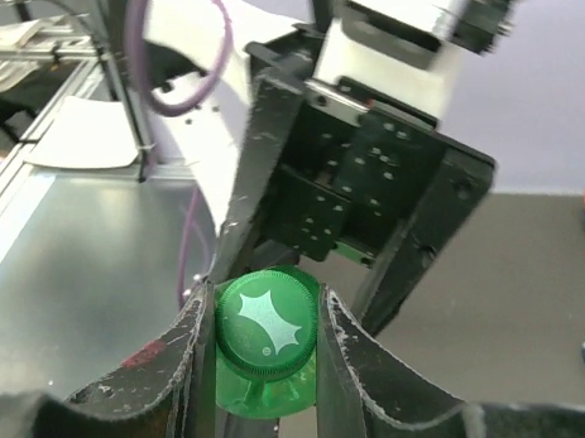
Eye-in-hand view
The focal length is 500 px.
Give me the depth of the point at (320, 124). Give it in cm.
23.8 centimeters
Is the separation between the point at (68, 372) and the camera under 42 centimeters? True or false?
false
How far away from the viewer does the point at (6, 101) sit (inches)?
60.4 inches
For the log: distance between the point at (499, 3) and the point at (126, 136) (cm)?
87.4 centimeters
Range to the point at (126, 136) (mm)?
952 millimeters
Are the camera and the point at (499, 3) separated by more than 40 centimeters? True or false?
false
